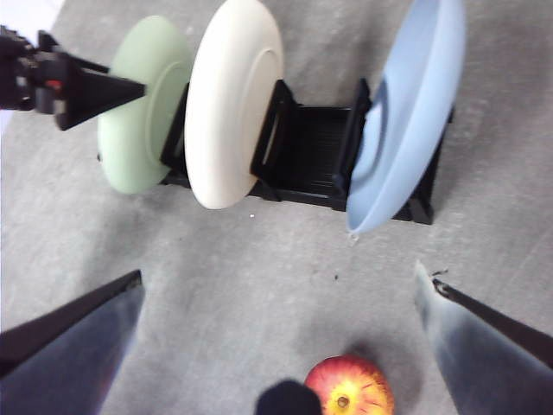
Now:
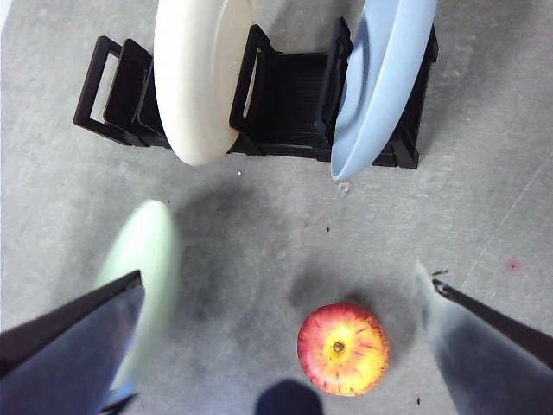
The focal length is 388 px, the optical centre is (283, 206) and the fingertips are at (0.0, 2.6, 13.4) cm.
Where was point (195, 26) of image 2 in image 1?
[227, 82]
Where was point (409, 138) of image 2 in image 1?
[424, 194]
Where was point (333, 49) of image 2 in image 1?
[355, 106]
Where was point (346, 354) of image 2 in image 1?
[351, 409]
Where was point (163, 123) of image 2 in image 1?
[188, 165]
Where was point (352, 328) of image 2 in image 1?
[357, 384]
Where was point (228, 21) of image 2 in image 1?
[257, 77]
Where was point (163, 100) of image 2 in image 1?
[191, 147]
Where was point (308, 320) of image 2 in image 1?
[313, 371]
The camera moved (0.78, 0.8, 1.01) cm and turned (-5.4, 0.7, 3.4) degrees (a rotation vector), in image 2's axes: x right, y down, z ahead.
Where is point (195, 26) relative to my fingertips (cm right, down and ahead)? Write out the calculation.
In image 1: (227, 82)
Lens distortion: small
Without the rotation = (227, 82) rotated by (5.4, -0.7, -3.4) degrees = (211, 44)
Disparity in y = 44 - 26 = 18 px
Pixels from centre = 44 - 206 = -162 px
Depth = (focal length * move down - pixels from centre * move ahead) / disparity = (388 * 0.8 - (-162) * 1.01) / 18 = (310.4 - (-163.62)) / 18 = 474.02 / 18 = 26.3 cm
Right of the camera = (x - centre x) * depth / focal length = (195 - 283) * 26.3 / 388 = -6.0 cm
Down from the camera = (y - centre y) * depth / focal length = (26 - 206) * 26.3 / 388 = -12.2 cm
Offset = (right, down, depth) - fingertips = (-6.0, -12.2, 26.3) - (0.0, 2.6, 13.4) = (-6.0, -14.8, 12.9) cm
Would the fingertips close on that exact spot? no
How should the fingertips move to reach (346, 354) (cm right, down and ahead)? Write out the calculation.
In image 1: (351, 409)
Lens distortion: small
Without the rotation = (351, 409) rotated by (5.4, -0.7, -3.4) degrees = (354, 360)
Disparity in x = 354 - 346 = 8 px, too small to triangulate
Depth: about 29.3 cm
Right of the camera = (x - centre x) * depth / focal length = (346 - 283) * 29.3 / 388 = 4.8 cm
Down from the camera = (y - centre y) * depth / focal length = (354 - 206) * 29.3 / 388 = 11.2 cm
Offset = (right, down, depth) - fingertips = (4.8, 11.2, 29.3) - (0.0, 2.6, 13.4) = (4.8, 8.6, 15.9) cm
Would the fingertips close on that exact spot? no
